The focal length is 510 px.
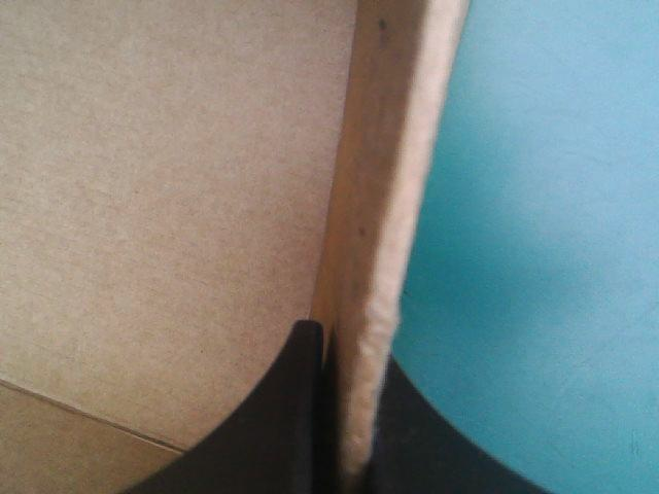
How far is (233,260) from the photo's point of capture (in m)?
0.181

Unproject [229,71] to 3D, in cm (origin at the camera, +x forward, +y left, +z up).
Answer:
(16.8, 3.3, 5.0)

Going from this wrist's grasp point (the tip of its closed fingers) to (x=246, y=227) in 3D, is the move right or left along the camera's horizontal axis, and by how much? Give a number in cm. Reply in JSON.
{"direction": "left", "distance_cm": 3.0}

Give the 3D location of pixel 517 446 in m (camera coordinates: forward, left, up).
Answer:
(0.164, -0.060, -0.071)

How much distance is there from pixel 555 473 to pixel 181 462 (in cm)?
14.2

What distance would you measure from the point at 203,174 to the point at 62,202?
5.7 cm

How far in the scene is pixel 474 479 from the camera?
2.45 inches

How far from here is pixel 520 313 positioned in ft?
0.518

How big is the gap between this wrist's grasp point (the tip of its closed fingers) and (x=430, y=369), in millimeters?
57

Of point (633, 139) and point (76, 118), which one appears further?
point (76, 118)

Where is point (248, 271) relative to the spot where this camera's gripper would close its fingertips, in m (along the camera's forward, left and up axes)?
(0.058, 0.030, 0.015)

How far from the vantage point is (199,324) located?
187 mm

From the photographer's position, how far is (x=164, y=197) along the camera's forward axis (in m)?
0.181

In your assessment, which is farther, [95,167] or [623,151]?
[95,167]

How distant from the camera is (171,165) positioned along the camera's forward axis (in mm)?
178

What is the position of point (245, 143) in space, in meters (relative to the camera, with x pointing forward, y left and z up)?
(0.171, 0.028, 0.027)

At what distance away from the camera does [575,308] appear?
15.4cm

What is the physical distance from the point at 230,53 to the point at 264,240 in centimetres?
6.3

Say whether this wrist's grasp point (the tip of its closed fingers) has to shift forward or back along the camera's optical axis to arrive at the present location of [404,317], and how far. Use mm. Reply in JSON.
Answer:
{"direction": "forward", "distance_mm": 44}

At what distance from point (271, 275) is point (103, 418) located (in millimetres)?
90

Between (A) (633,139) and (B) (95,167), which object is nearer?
(A) (633,139)

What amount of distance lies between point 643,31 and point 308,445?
0.138 m

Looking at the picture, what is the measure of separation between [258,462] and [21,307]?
173 mm

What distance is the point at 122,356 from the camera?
0.195m

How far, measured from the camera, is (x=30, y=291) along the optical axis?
198 millimetres
